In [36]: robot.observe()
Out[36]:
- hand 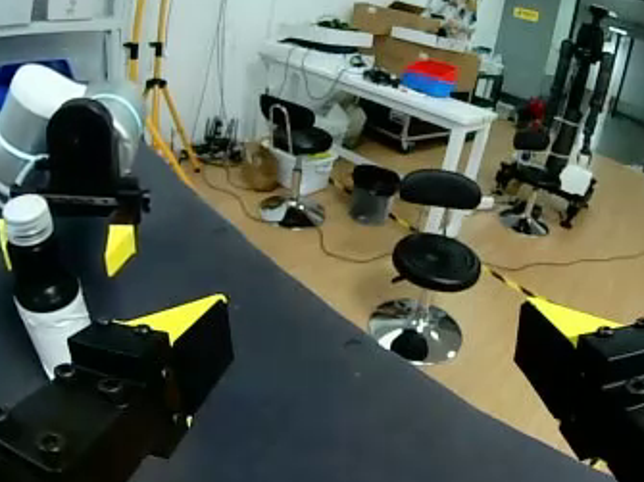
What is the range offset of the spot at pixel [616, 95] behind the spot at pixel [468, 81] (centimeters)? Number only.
71
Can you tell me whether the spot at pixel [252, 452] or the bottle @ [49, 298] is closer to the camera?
bottle @ [49, 298]
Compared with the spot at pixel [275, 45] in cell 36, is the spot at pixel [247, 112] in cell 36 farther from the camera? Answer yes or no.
yes
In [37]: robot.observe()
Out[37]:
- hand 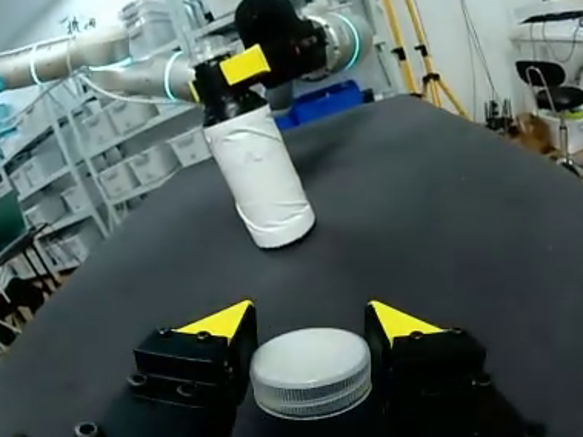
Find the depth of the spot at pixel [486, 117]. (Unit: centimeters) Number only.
212
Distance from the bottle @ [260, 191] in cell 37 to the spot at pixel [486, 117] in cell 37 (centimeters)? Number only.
253
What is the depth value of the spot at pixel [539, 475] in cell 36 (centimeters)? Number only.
29
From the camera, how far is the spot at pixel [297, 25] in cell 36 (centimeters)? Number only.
215
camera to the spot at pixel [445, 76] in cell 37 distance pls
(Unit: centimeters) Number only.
202
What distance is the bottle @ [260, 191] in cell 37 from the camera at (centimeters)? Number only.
28
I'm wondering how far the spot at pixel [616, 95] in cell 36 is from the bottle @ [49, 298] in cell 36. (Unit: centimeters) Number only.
515
